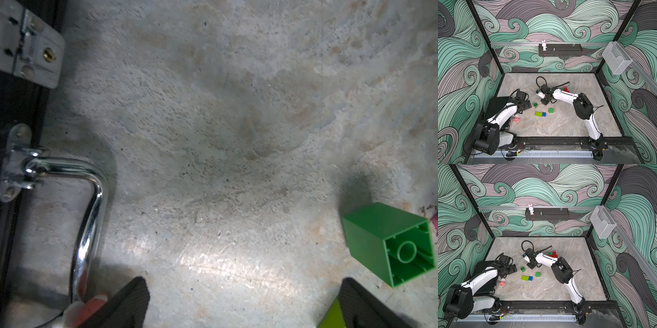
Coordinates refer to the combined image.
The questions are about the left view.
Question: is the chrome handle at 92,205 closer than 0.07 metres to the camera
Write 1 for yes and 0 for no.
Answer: 0

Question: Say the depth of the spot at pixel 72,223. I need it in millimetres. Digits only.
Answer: 142

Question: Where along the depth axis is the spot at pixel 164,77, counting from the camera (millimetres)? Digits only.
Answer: 137

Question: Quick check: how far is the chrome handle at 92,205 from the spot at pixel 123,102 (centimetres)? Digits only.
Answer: 6

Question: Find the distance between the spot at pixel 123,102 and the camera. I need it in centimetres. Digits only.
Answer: 14

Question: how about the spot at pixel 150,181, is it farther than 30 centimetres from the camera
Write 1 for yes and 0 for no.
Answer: 0

